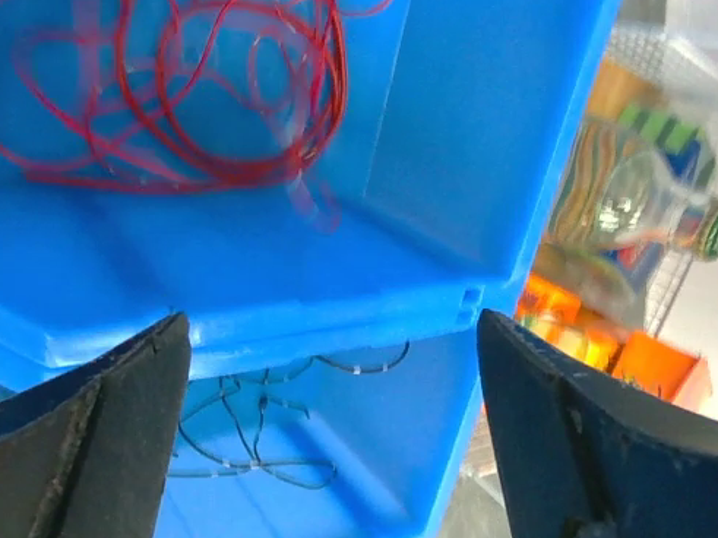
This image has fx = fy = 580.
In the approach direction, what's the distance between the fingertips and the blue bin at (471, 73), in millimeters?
156 millimeters
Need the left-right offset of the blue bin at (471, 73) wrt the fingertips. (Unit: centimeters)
6.5 centimeters right
